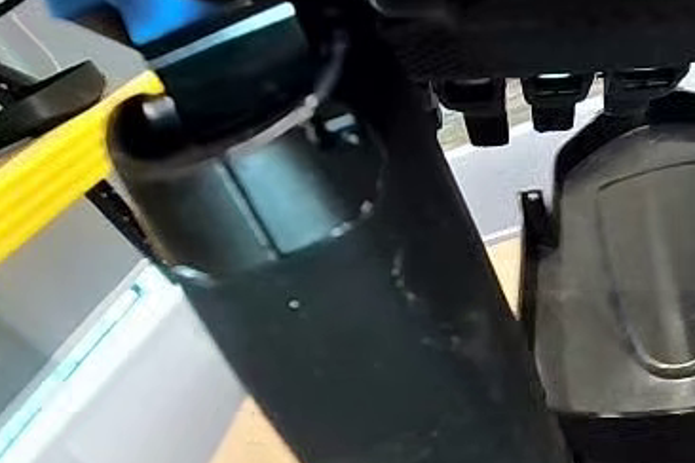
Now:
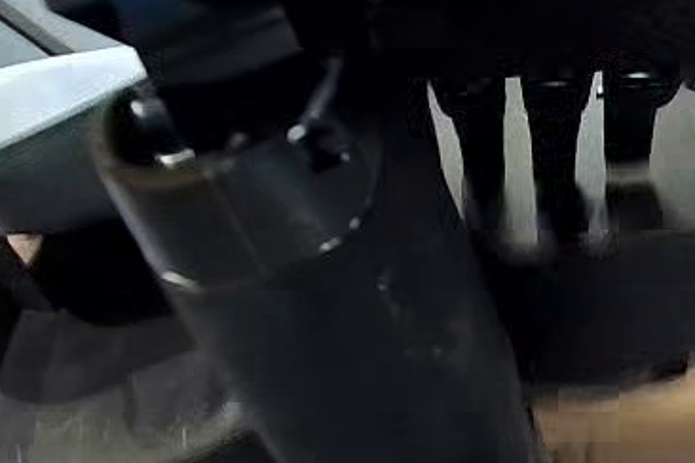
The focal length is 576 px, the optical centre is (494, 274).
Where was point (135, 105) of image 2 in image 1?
on the gripper
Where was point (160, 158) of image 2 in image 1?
on the gripper
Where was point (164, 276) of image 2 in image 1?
on the gripper
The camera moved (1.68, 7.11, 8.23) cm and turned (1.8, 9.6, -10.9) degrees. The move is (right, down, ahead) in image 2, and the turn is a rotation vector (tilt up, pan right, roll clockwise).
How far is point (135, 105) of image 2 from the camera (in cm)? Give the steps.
Same point in image 1: it moves with the camera, so can't triangulate
Depth by eye ≈ 5.5 cm
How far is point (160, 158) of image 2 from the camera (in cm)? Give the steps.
Same point in image 1: it moves with the camera, so can't triangulate
Depth by eye ≈ 5.3 cm
